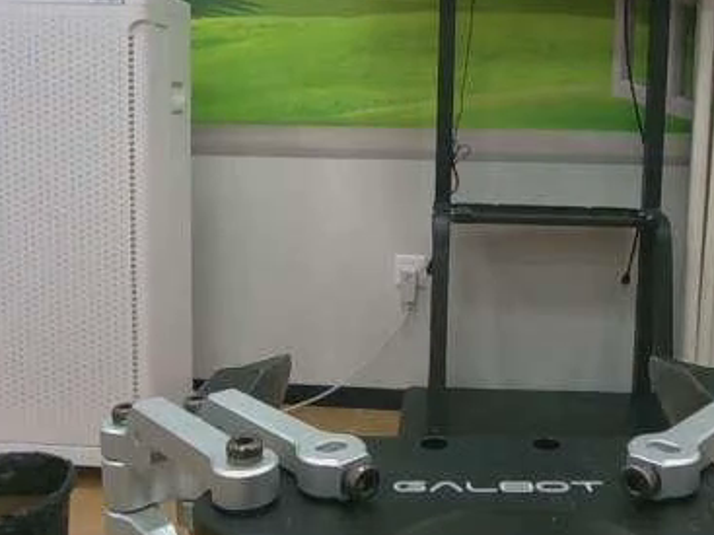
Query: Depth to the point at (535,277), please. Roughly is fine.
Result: 2.0 m.
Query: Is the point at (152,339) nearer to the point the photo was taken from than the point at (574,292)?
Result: Yes.
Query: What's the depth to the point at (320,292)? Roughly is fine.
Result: 2.1 m.
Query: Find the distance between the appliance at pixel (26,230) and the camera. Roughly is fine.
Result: 1.6 m.
